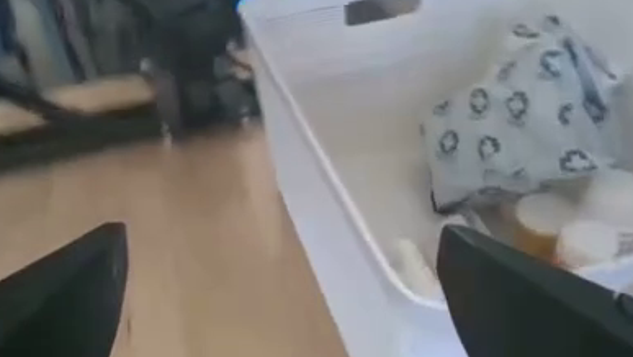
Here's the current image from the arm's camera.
Q: Out of the spot at (514, 277) and the spot at (558, 172), which is closer in?
A: The closer one is the spot at (514, 277).
Q: Depth check: which is nearer the camera, the spot at (583, 293) or the spot at (80, 226)?
A: The closer one is the spot at (583, 293).
Q: Estimate the camera's range to the spot at (288, 346).
A: 0.464 m from the camera.
Q: What's the camera depth reading for the spot at (417, 63)?
A: Approximately 0.594 m.
